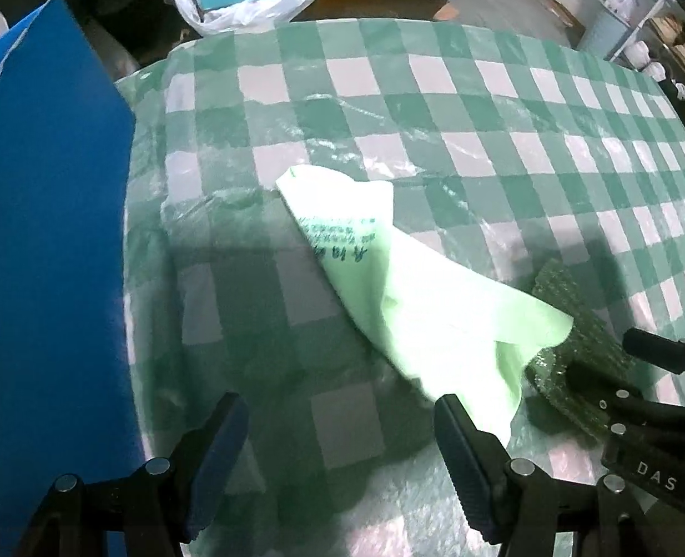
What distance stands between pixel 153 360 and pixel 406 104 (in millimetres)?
209

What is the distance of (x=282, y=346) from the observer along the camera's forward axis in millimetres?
145

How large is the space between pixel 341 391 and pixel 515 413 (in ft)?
0.301

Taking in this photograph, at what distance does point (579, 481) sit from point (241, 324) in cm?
21.0

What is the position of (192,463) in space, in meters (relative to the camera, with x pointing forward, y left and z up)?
(0.069, 0.037, -0.045)

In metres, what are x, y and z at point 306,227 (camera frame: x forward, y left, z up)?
(0.163, 0.017, 0.025)

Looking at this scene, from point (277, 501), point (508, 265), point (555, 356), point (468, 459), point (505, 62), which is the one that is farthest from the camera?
point (505, 62)

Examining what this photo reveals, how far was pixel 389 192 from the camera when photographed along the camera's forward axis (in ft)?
0.597

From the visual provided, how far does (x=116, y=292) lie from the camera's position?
0.459 feet

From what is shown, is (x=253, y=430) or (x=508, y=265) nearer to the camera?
(x=253, y=430)

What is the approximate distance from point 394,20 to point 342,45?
0.173 ft

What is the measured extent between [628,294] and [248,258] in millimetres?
262

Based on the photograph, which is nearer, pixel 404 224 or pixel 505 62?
pixel 404 224

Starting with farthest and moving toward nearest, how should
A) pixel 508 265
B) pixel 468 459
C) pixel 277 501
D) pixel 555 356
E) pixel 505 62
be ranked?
pixel 505 62 > pixel 508 265 > pixel 555 356 > pixel 277 501 > pixel 468 459

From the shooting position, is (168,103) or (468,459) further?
(168,103)

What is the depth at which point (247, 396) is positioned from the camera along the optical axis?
13.4 cm

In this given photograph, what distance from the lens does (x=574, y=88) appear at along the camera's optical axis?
22.9cm

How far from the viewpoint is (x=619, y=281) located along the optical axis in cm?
19.2

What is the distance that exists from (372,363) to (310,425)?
0.131 feet

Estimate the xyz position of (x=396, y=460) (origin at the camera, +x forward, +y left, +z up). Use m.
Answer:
(0.139, -0.025, -0.083)

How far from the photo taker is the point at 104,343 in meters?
0.120

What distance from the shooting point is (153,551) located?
0.132ft

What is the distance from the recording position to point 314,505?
0.125 meters
